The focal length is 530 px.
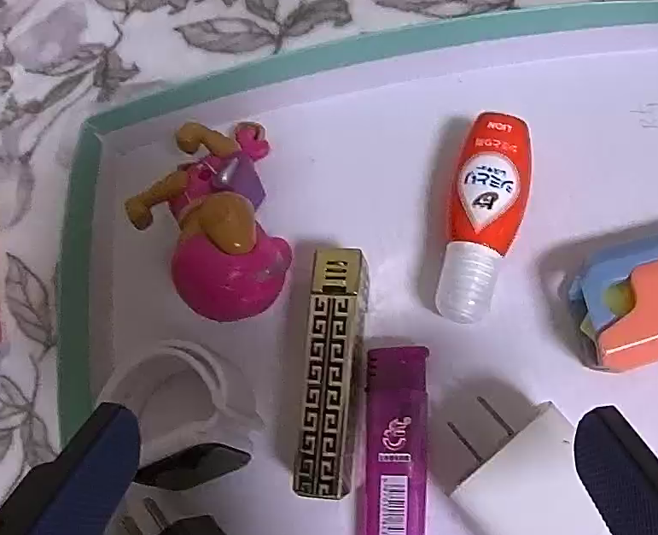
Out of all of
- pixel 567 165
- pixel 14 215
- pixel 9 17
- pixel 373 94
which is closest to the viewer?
pixel 567 165

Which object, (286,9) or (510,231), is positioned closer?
(510,231)

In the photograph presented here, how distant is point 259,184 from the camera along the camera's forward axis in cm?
19.7

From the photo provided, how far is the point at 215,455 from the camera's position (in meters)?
0.16

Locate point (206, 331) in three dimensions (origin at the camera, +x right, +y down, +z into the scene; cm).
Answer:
(-4.7, 2.4, 19.5)

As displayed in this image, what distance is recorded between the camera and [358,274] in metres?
0.17

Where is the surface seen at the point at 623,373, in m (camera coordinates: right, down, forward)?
(0.101, 0.038, 0.159)

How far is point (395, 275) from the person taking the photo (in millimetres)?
187

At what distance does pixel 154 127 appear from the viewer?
0.719 feet

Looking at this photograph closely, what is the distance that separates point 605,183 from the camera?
0.18m

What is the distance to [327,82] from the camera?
20.9cm

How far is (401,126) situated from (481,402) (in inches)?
4.40

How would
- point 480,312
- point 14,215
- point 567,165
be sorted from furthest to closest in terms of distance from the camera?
1. point 14,215
2. point 567,165
3. point 480,312

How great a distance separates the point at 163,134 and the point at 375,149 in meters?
0.10

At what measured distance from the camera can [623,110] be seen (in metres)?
0.19

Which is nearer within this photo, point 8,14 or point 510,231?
point 510,231

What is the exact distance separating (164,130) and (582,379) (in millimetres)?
199

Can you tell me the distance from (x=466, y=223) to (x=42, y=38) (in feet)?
0.91

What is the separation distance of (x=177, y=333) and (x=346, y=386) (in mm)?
76

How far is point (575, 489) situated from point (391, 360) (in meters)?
0.07

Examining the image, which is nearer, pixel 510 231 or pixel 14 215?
pixel 510 231

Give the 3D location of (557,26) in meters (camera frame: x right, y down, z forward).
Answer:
(0.094, -0.100, 0.187)

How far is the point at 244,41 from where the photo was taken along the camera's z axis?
9.53 inches
